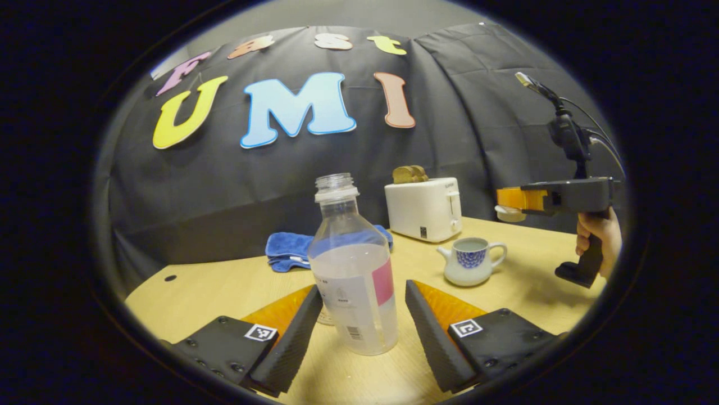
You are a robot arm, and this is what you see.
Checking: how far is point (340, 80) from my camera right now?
20.4 inches

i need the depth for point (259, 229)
19.0 inches

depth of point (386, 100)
23.2 inches

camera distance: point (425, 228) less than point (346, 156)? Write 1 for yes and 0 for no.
1

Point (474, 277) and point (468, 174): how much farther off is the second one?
18.2 inches

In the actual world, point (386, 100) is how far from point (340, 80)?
8.2 inches

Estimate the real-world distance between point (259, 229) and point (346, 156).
14.8 inches

